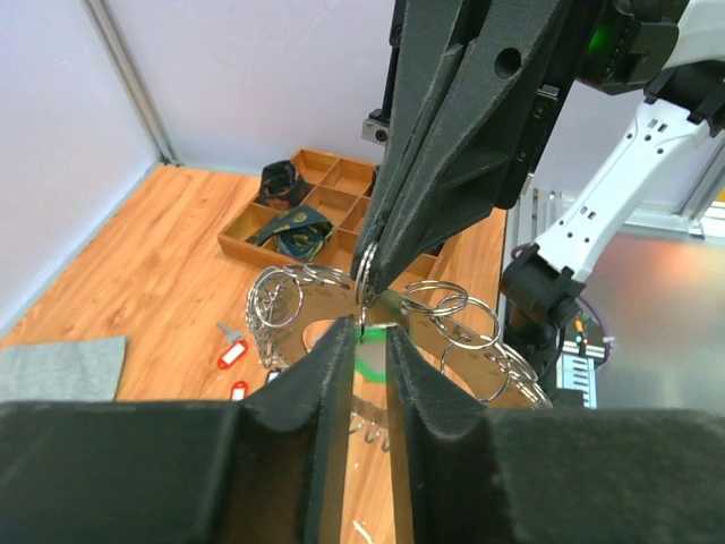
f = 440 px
| lens-to-point <228, 118> distance | 85.9 centimetres |
| deeper of point <186, 405> and point <581, 164> | point <581, 164> |
| closest between point <688, 357> and point <77, 312> | point <688, 357> |
